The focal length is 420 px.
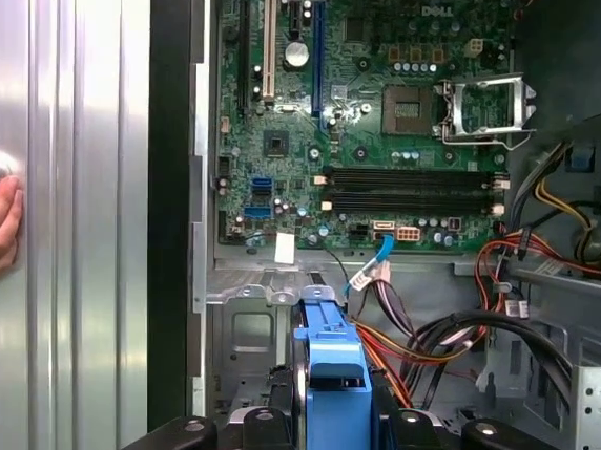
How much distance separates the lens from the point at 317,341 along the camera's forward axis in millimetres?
145

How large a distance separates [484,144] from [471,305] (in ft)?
0.463

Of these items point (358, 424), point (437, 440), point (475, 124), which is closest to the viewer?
point (437, 440)

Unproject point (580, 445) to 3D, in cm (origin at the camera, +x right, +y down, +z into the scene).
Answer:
(14.5, 11.5, 21.1)

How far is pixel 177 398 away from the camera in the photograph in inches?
7.67

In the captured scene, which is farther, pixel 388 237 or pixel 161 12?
pixel 388 237

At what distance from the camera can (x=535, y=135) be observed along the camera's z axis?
33.2 cm

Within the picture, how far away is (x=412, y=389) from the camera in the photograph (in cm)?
31.0

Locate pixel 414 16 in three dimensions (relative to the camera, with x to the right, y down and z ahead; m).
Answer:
(0.096, -0.175, 0.352)

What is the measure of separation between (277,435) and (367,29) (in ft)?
1.111

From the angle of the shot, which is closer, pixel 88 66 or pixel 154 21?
pixel 154 21

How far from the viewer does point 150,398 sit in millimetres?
194

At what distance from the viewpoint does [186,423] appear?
104 millimetres

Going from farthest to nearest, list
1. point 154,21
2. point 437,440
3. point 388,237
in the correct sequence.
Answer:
point 388,237, point 154,21, point 437,440

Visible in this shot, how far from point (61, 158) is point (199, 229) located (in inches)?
9.46

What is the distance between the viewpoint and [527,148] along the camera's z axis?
36.7cm

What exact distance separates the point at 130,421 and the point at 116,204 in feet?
0.647

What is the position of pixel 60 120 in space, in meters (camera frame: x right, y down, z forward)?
(-0.213, -0.093, 0.366)

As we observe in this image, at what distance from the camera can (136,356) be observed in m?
0.368

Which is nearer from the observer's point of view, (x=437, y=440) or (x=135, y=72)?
(x=437, y=440)

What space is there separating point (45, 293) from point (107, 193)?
0.106m

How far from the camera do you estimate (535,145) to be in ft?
1.187

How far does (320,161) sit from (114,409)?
290 mm
